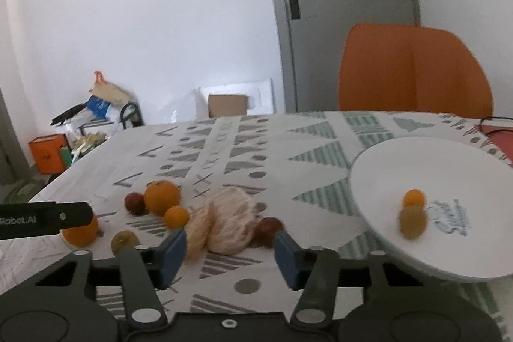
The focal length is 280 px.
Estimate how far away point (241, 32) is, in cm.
154.1
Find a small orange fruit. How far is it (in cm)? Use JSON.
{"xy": [161, 195], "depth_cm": 28.1}
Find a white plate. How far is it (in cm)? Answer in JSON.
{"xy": [458, 168], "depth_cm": 23.6}
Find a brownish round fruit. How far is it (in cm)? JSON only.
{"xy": [134, 200], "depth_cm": 29.1}
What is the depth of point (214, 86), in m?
1.742
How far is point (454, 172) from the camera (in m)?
0.236
